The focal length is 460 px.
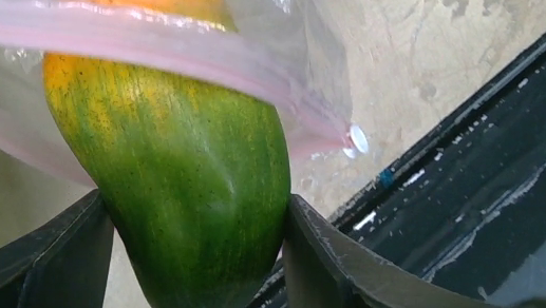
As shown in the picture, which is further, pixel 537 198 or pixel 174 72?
pixel 537 198

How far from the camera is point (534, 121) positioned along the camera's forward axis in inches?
13.92

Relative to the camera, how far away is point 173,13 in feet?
0.36

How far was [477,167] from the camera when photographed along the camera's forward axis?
337 mm

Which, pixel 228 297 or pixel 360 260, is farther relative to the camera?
pixel 228 297

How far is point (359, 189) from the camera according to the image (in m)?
0.30

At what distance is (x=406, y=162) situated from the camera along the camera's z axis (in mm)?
315

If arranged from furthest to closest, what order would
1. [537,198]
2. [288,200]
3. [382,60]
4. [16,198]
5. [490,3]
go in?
[537,198] → [490,3] → [382,60] → [16,198] → [288,200]

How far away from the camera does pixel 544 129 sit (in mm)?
358

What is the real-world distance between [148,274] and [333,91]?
18.7 cm

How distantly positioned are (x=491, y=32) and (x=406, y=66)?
7.7 cm

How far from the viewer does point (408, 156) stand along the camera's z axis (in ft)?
1.03

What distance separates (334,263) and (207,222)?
39 mm

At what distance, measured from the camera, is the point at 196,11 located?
0.369 ft

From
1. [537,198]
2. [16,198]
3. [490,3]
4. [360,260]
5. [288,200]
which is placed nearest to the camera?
[360,260]

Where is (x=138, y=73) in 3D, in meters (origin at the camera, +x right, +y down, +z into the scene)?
(-0.033, -0.020, 0.107)

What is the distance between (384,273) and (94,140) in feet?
0.24

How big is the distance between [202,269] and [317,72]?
0.588 feet

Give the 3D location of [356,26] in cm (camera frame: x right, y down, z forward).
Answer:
(5.1, -8.0, 28.8)

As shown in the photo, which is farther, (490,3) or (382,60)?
(490,3)

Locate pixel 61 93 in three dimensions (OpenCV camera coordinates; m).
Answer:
(-0.054, -0.015, 0.110)

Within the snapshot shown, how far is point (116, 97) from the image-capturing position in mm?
107

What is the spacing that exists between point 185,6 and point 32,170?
156mm
